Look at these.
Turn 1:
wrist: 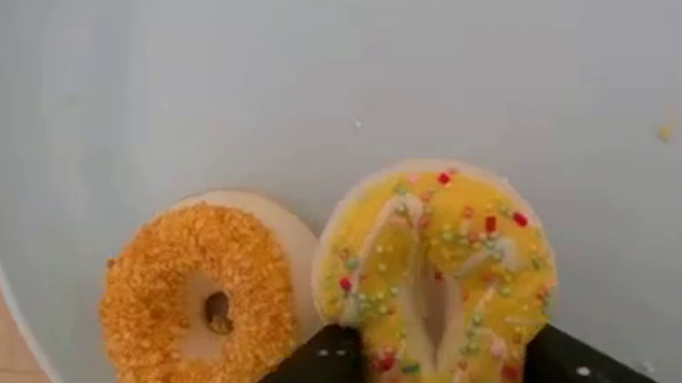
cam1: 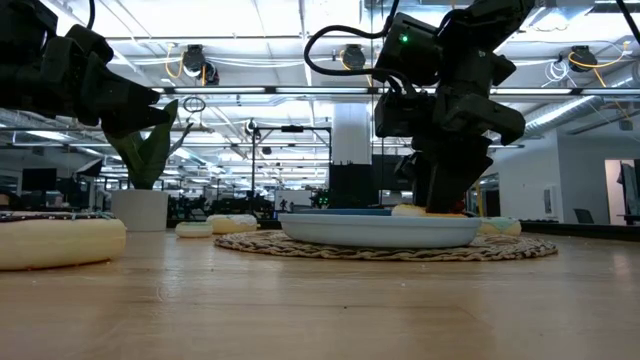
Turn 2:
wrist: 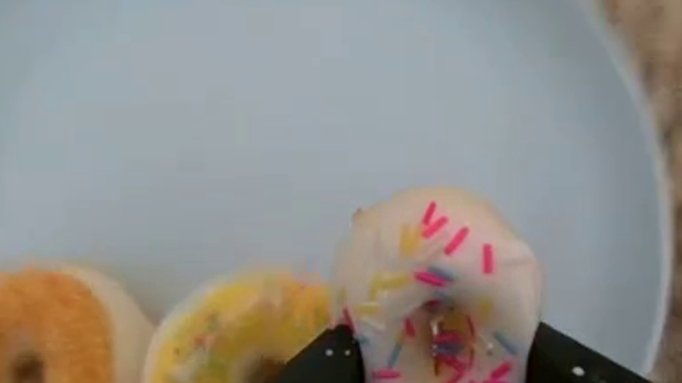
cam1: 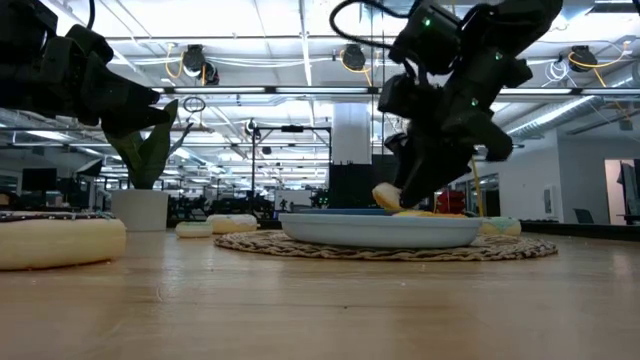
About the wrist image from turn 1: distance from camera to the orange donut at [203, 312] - 0.11 m
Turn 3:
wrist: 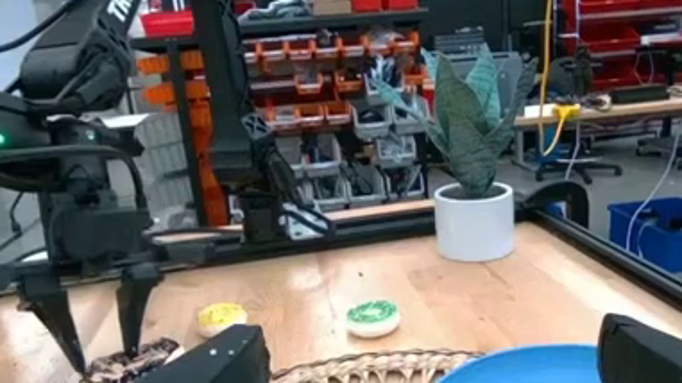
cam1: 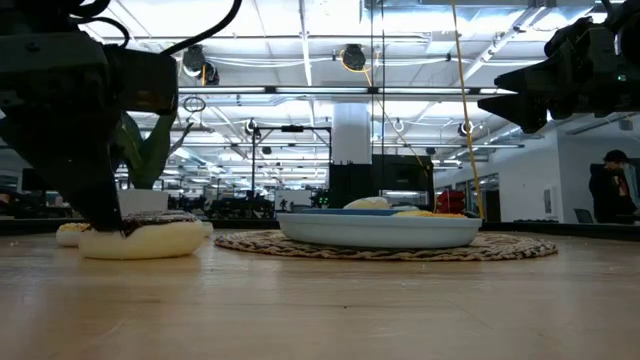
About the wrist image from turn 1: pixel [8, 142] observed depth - 0.13 m
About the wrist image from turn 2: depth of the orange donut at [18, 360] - 0.11 m
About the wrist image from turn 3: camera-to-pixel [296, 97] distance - 2.31 m
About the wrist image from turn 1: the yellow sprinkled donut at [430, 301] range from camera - 0.09 m
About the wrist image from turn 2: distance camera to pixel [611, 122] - 0.14 m
